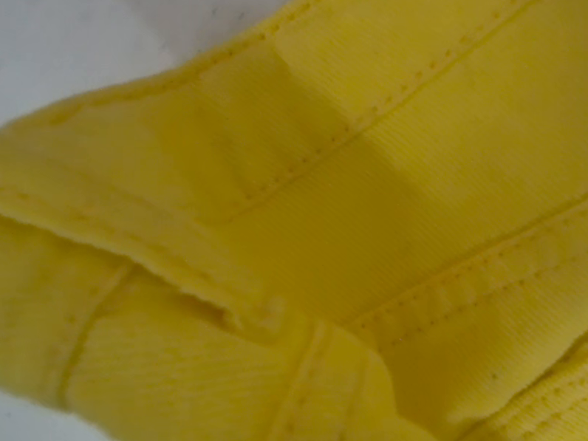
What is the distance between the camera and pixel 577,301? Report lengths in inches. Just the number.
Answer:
4
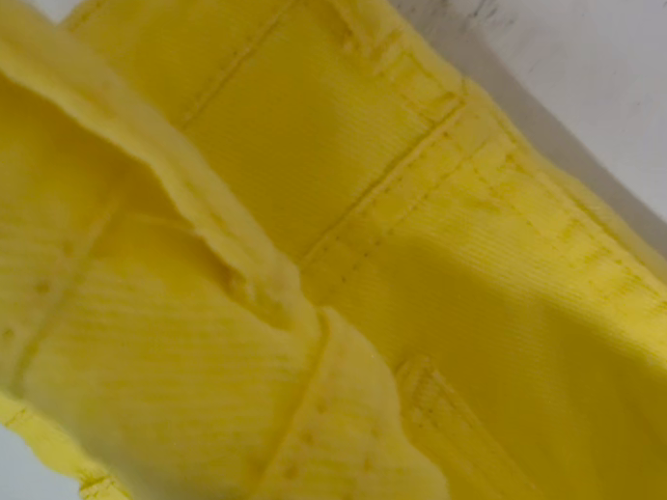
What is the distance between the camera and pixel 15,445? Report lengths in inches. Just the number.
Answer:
8
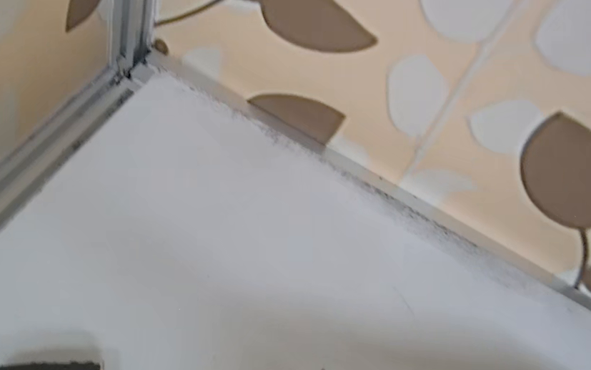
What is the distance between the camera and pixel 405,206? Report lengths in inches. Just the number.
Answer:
19
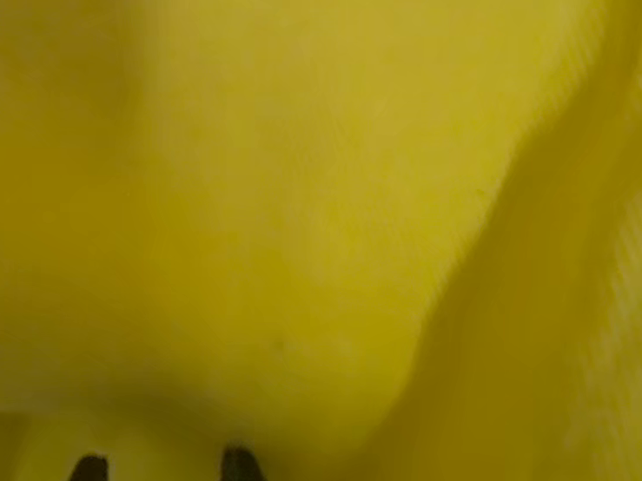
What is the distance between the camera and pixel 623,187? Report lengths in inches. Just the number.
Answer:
4
